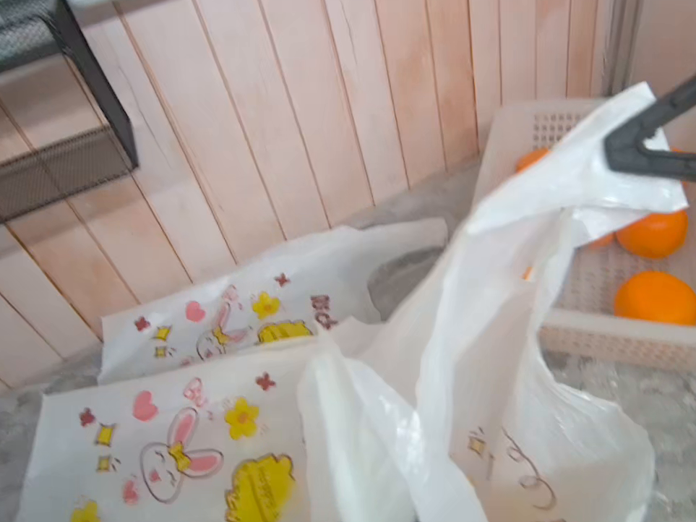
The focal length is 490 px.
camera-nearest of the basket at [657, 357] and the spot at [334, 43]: basket at [657, 357]
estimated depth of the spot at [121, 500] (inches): 18.4
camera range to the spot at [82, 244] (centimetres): 58.2
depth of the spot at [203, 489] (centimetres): 45.6
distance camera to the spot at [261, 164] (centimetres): 63.5
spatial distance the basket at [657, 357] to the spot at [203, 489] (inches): 17.0
